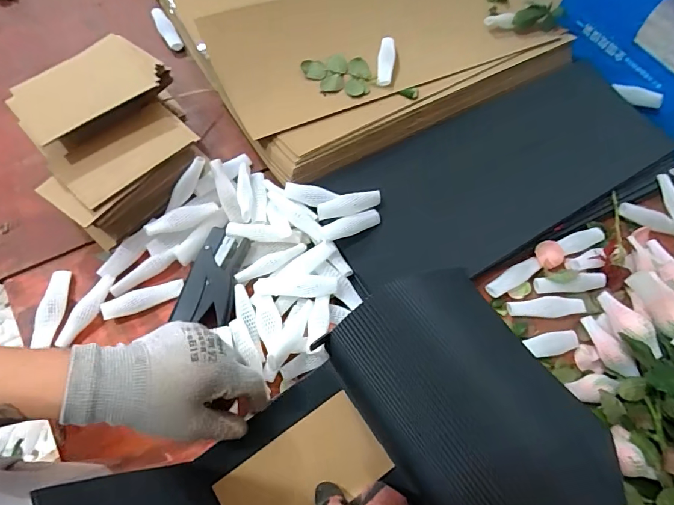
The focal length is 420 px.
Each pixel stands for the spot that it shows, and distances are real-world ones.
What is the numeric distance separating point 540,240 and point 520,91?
0.888 feet

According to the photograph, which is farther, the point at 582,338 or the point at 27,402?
the point at 582,338

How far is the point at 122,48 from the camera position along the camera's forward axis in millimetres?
527

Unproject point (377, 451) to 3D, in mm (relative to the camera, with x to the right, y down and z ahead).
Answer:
(36, 178, 372)

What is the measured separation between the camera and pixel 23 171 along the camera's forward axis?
53.7cm

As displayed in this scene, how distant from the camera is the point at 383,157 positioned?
0.576 m

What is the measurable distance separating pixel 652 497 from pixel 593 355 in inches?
5.99

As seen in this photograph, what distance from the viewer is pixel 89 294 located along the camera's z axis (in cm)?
47.0

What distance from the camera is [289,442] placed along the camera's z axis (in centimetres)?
37.6

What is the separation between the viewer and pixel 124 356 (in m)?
0.305

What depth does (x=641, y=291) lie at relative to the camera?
0.469 metres

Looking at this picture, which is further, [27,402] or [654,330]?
[654,330]

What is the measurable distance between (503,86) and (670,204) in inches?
11.75

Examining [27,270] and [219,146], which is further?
[219,146]

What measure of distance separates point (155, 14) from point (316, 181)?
43.8 centimetres

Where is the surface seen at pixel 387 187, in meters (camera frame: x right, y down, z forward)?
(0.073, -0.095, 0.607)

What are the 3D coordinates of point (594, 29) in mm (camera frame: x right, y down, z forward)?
(450, -389, 726)

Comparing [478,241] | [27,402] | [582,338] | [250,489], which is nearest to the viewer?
[27,402]

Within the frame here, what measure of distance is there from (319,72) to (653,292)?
51.2 cm

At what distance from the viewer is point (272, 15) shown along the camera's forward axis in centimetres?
64.5

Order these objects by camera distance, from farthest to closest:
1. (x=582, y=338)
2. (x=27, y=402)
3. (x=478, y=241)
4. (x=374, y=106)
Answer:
(x=478, y=241) > (x=374, y=106) > (x=582, y=338) > (x=27, y=402)

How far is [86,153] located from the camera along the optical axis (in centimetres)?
48.1

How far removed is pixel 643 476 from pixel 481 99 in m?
0.521
